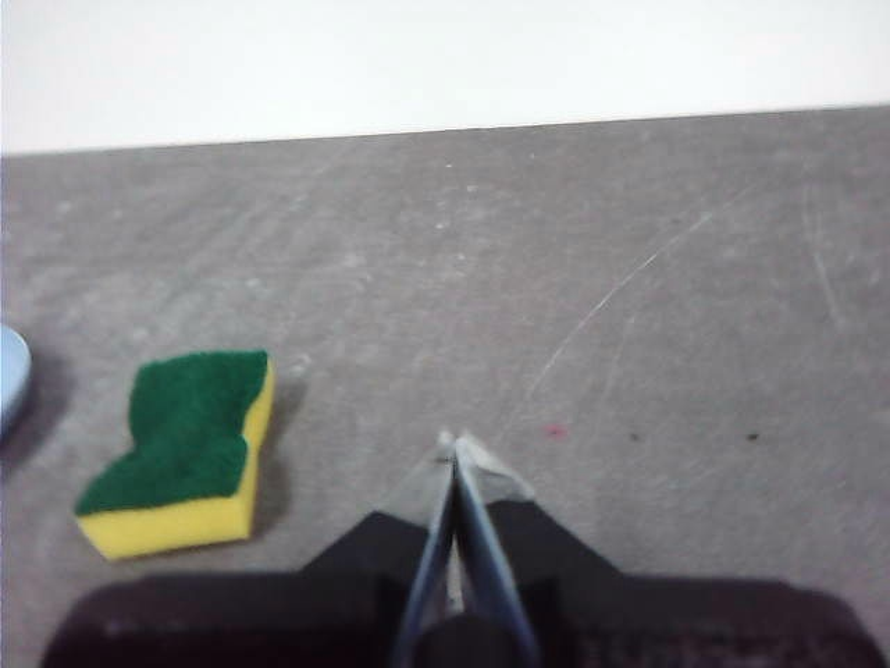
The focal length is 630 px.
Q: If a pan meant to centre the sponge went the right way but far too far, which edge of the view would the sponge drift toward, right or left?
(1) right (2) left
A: 1
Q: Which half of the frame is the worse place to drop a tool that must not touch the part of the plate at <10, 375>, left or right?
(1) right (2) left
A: 2
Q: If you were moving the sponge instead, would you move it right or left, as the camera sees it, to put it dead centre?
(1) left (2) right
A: 2
